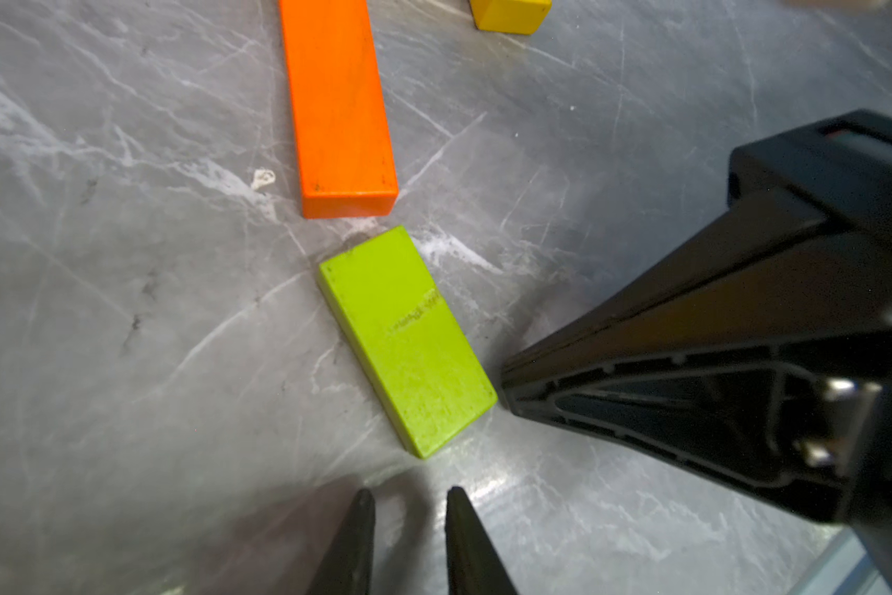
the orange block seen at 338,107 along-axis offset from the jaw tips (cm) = 6
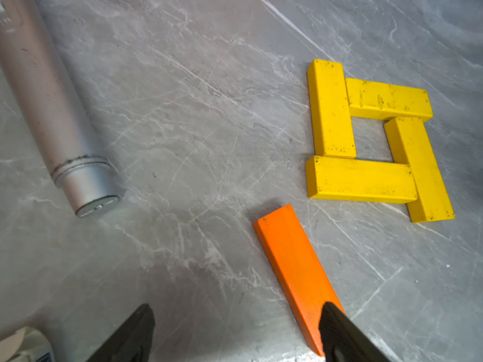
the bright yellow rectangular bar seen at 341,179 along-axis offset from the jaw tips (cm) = 10
